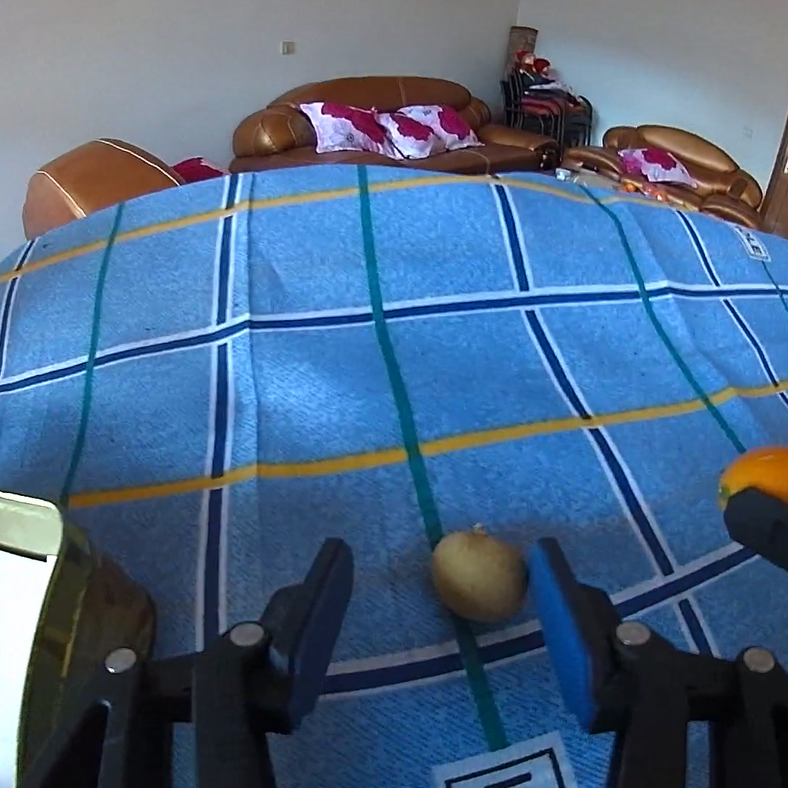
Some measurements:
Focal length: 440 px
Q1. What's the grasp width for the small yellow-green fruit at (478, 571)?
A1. around 3.0 centimetres

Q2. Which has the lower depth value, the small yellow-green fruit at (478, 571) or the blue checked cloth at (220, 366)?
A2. the small yellow-green fruit

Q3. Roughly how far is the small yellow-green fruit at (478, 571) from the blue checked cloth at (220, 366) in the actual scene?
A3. around 14.6 centimetres

